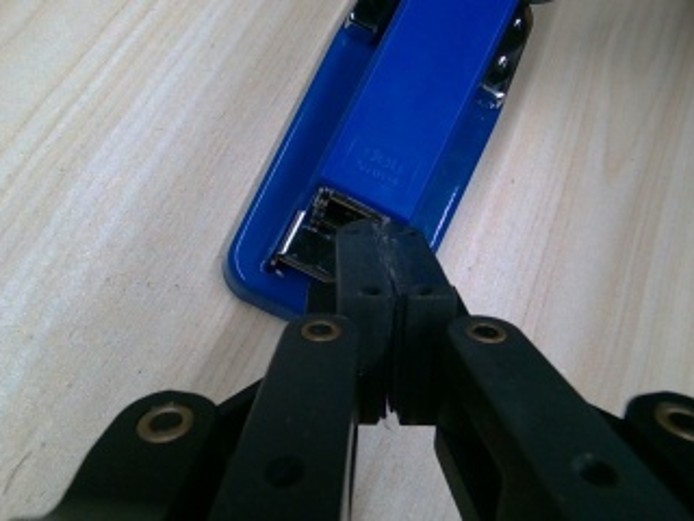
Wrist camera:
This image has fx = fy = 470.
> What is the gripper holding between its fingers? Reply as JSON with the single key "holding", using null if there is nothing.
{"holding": null}
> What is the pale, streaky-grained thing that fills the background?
A wood-grain surface
> Estimate how far from the lens the blue stapler at pixel (406,131) is. Tell me briefly.
Roughly 124 mm.
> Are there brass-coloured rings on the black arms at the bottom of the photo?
Yes, there are brass-coloured rings on the black arms.
